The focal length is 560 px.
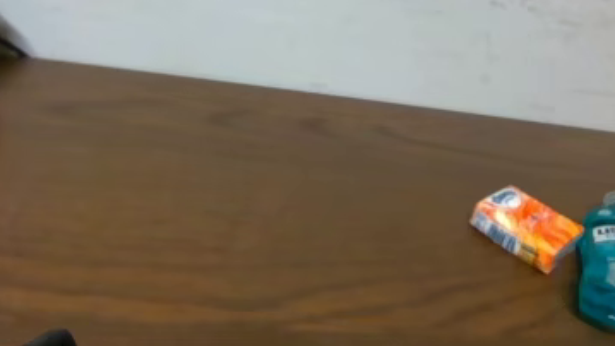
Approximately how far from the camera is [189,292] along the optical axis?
1.095 ft

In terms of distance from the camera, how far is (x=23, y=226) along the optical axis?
0.359 m

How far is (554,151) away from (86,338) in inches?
19.30

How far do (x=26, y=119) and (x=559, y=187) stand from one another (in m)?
0.473

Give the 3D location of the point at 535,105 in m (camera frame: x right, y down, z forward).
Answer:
(0.273, -0.081, 0.644)

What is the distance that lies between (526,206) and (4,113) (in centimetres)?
42.5

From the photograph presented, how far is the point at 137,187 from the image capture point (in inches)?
16.22

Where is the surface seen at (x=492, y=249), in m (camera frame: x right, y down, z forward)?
(0.142, 0.058, 0.413)

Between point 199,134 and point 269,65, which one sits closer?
point 199,134

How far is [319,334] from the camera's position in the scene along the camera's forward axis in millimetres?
319

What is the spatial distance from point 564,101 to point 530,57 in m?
0.079

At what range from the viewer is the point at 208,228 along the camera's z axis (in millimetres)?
386

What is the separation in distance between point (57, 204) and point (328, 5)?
0.327 meters

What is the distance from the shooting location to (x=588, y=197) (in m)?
0.507

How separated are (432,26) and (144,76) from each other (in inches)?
11.93

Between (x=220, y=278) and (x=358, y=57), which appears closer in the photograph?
(x=220, y=278)

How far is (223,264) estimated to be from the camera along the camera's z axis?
0.358 metres

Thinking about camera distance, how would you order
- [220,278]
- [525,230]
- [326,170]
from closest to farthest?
[220,278], [525,230], [326,170]

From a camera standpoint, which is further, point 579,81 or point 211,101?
point 579,81

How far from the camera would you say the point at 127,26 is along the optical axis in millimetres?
569

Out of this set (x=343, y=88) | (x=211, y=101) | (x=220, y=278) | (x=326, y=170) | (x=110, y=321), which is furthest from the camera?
(x=343, y=88)

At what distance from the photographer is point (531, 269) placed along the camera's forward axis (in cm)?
39.9

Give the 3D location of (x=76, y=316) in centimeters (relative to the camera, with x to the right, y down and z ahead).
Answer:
(-12.2, 7.6, 30.7)
